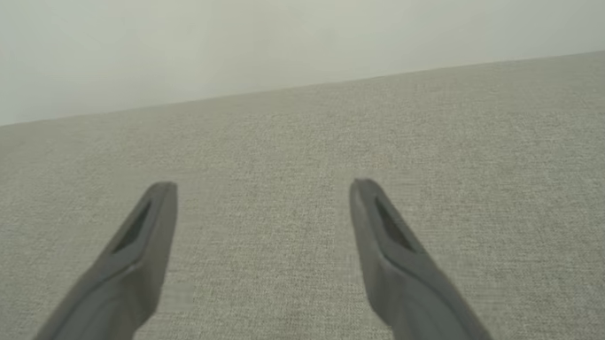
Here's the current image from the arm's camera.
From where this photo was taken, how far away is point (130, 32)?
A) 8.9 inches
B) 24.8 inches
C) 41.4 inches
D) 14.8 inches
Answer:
B
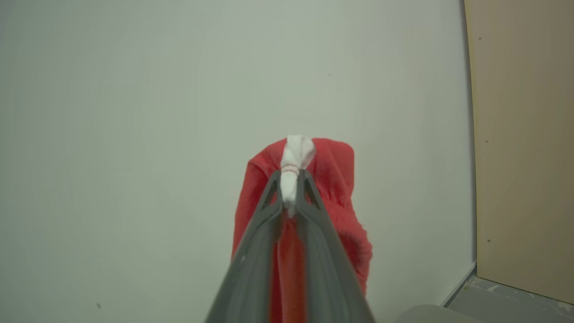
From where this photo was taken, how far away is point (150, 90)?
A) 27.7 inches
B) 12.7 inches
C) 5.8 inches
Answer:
B
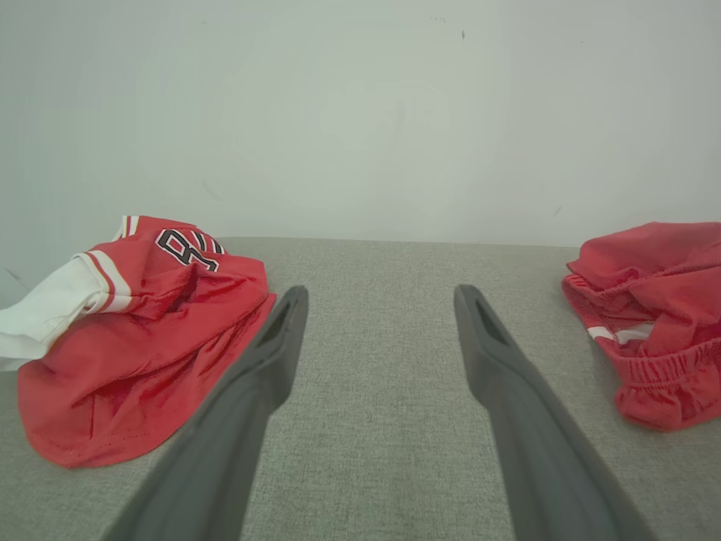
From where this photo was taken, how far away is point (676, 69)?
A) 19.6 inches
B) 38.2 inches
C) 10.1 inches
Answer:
A
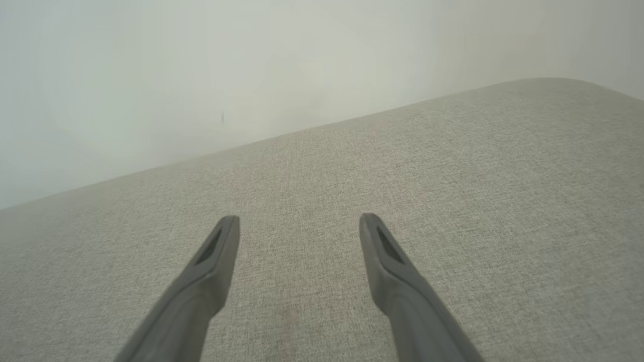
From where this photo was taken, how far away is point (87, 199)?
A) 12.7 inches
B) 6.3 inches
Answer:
A
